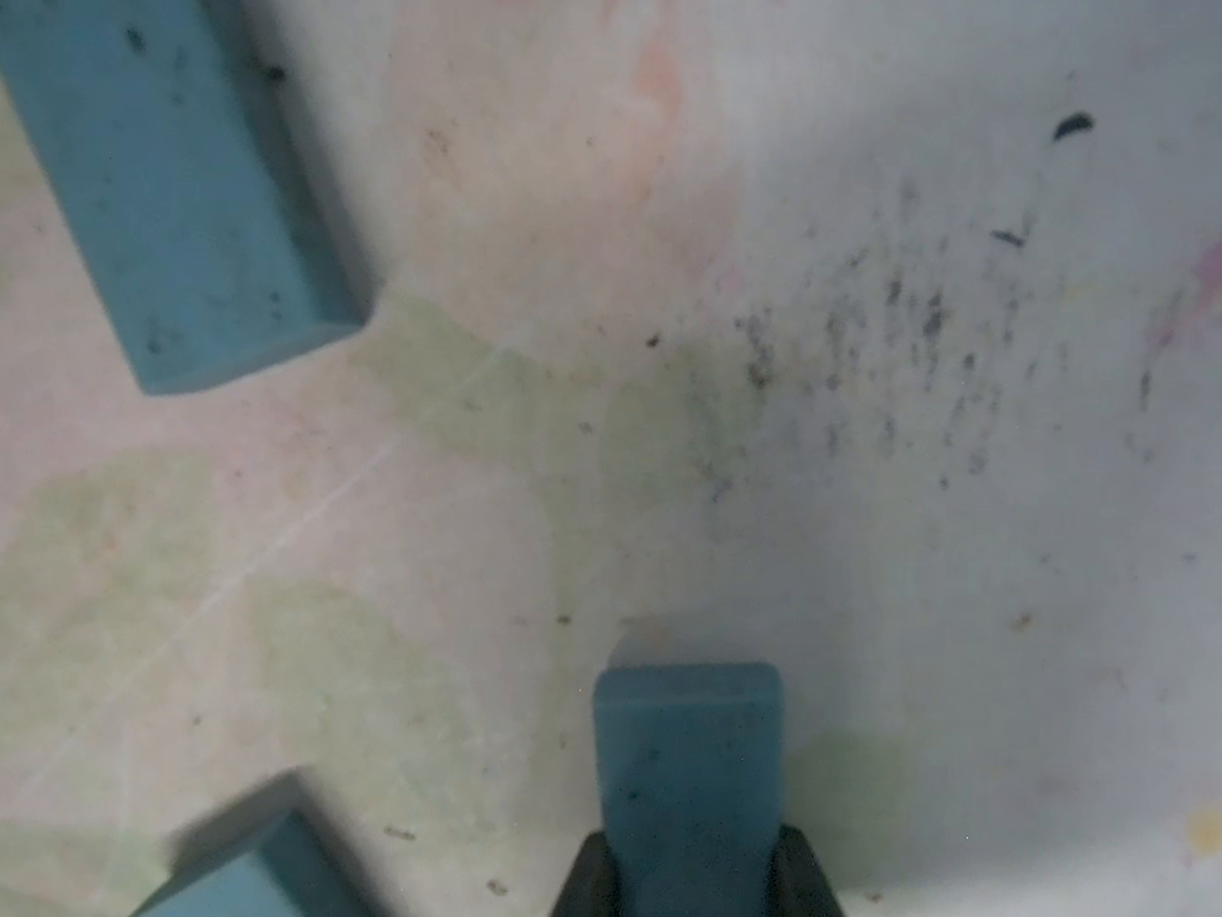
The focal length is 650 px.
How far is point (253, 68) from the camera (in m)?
0.08
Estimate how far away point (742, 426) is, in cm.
8.6
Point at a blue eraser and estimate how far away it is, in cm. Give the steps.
Position in the image: (141, 84)
Edges: (55, 196), (276, 97)
Apparent size = sqrt((276 - 55)^2 + (196 - 97)^2) = 242 px
Real size ≈ 2.6 cm
Depth = focal length * real size / apparent size = 650 * 2.6 / 242 = 7.0 cm
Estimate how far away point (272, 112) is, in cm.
7.7
